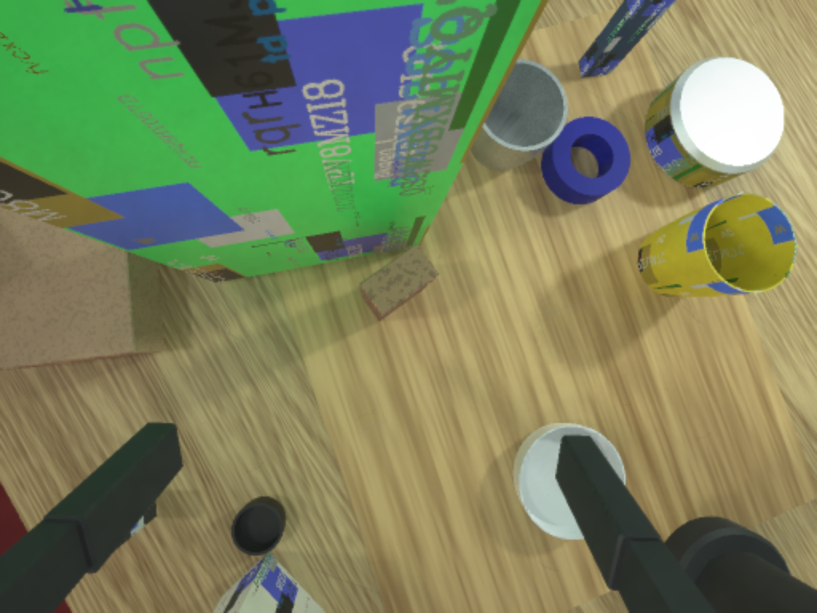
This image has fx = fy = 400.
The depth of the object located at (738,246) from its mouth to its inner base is 6 cm.
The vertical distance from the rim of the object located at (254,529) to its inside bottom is 1 cm.
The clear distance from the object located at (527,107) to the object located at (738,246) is 10 cm.
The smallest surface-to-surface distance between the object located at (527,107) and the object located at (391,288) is 9 cm.
